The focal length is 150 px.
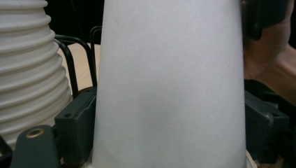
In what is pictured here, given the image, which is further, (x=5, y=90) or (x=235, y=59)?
(x=5, y=90)

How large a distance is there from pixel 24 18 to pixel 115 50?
8.4 centimetres

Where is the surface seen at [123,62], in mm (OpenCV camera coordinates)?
(-10, -9, 61)

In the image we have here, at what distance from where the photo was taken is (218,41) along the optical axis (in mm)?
57

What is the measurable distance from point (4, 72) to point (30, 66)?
15 millimetres

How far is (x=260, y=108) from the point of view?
0.061 m

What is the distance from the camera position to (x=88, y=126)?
0.235 ft

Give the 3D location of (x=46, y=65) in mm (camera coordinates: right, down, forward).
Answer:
(-83, -15, 123)

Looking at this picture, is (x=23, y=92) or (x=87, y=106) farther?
(x=23, y=92)

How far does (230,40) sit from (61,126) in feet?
0.252

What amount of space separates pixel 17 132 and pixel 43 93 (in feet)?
0.118

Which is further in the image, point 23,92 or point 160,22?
point 23,92

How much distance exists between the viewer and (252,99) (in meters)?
0.068

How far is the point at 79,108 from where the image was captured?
2.68 inches

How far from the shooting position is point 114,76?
63mm

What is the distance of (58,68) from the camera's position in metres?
0.138

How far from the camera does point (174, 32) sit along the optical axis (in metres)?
0.054

